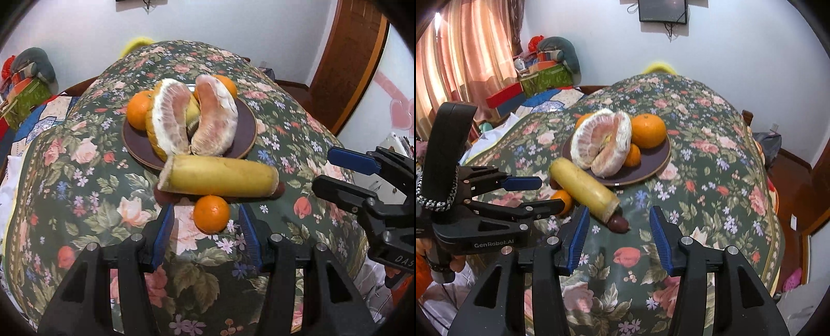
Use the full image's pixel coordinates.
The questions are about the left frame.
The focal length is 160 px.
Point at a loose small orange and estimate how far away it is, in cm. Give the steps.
Location: (211, 214)
Endpoints: (193, 210), (229, 219)
Size in pixels = √((229 - 193)² + (219 - 210)²) = 37 px
Actual size ≈ 3.2 cm
Distance from the camera = focal length · actual size / size in pixels = 160 · 3.2 / 37 = 13.8 cm
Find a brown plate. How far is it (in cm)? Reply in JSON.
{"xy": [141, 147], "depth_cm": 18.7}
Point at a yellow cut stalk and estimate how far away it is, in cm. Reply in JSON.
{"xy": [220, 178], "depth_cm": 13.3}
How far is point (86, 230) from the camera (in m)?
0.118
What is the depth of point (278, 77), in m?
1.642
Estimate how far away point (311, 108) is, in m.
1.546
